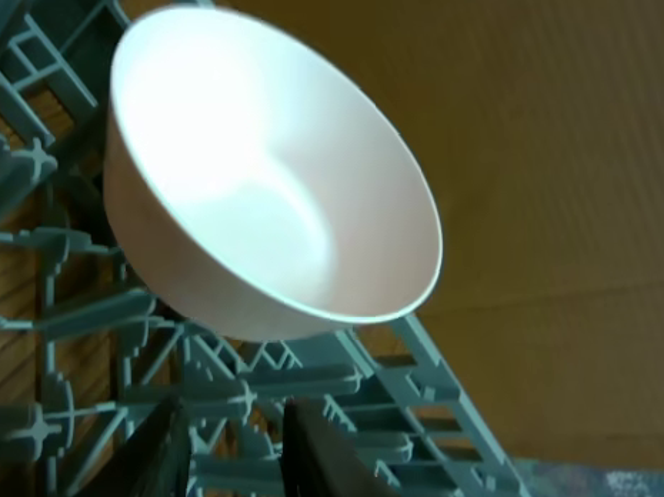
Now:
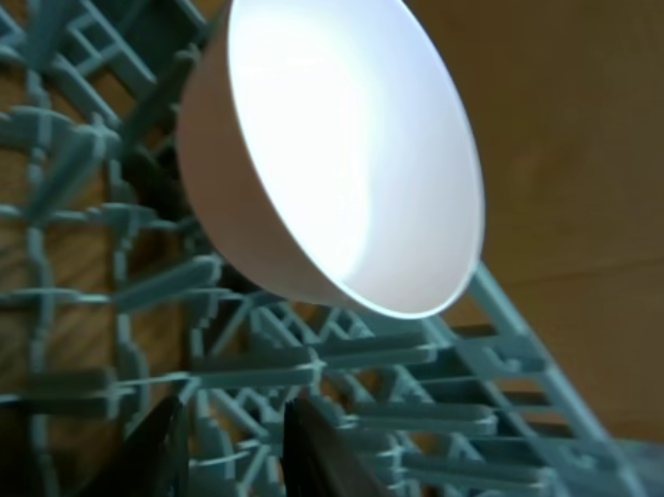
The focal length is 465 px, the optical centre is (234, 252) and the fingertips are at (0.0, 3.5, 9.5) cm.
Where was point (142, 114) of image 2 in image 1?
[80, 137]
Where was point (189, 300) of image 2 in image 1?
[123, 328]
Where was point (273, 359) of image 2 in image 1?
[205, 390]
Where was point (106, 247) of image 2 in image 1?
[36, 271]
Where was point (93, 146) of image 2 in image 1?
[31, 172]
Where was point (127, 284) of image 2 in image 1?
[58, 311]
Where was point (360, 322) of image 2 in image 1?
[290, 352]
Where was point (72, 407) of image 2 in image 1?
out of view
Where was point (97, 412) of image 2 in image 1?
[18, 448]
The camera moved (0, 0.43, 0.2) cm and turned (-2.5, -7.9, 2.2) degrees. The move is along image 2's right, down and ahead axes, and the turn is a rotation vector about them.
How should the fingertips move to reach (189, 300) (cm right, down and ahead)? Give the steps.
In image 1: (123, 328)
Lens distortion: small
Corrected for the turn = (123, 328) rotated by (2.5, 7.9, -2.2) degrees = (192, 309)
Disparity in y = 309 − 300 = 9 px, too small to triangulate
Depth by eye ≈ 22.9 cm
Right of the camera = (x − centre x) × depth ÷ focal length = (189 − 234) × 22.9 ÷ 465 = -2.2 cm
Down from the camera = (y − centre y) × depth ÷ focal length = (300 − 252) × 22.9 ÷ 465 = 2.4 cm
Offset = (right, down, depth) − fingertips = (-2.2, 2.4, 22.9) − (0.0, 3.5, 9.5) = (-2.2, -1.1, 13.4) cm
Would the fingertips close on that exact spot? no
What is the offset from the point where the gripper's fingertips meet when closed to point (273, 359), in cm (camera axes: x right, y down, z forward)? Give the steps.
In image 1: (205, 390)
Lens distortion: small
Corrected for the turn = (205, 390) rotated by (2.5, 7.9, -2.2) degrees = (274, 368)
Disparity in y = 368 − 359 = 9 px, too small to triangulate
Depth by eye ≈ 17.7 cm
Right of the camera = (x − centre x) × depth ÷ focal length = (273 − 234) × 17.7 ÷ 465 = 1.5 cm
Down from the camera = (y − centre y) × depth ÷ focal length = (359 − 252) × 17.7 ÷ 465 = 4.1 cm
Offset = (right, down, depth) − fingertips = (1.5, 4.1, 17.7) − (0.0, 3.5, 9.5) = (1.5, 0.6, 8.2) cm
Would the fingertips close on that exact spot? no
